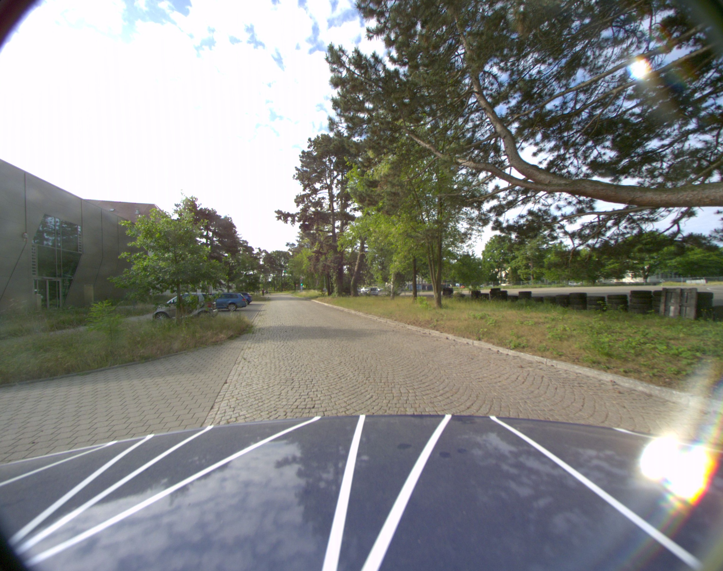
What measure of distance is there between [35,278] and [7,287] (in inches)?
84.1

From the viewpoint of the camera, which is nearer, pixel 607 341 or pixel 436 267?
pixel 607 341

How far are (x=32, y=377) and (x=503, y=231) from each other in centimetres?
1461

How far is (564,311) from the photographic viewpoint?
36.7 feet

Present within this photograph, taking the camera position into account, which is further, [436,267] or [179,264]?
[436,267]

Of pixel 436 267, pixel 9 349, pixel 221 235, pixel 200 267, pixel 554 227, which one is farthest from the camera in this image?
pixel 221 235

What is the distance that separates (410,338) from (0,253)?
83.7 ft

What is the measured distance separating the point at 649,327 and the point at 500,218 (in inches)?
239

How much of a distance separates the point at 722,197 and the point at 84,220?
37094 mm

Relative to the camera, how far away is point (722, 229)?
7.68m

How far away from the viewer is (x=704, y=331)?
22.9 feet

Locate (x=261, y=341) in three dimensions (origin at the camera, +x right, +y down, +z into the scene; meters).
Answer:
(-3.36, 1.77, 8.42)

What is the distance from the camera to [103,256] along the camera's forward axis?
25.4 m

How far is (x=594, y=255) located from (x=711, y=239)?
110 inches

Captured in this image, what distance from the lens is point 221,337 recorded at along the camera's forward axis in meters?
8.52

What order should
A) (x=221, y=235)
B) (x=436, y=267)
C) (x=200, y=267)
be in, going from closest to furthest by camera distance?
1. (x=200, y=267)
2. (x=436, y=267)
3. (x=221, y=235)

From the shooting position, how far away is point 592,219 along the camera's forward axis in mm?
8270

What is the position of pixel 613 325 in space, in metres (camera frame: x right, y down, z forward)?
(7.91, 1.18, 8.02)

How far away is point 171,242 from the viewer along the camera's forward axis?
966 cm

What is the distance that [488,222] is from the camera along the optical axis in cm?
1170

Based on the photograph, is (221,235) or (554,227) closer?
(554,227)

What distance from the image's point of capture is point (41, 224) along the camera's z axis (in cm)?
1870

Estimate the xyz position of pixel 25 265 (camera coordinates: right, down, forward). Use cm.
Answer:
(-2310, -158, 1737)
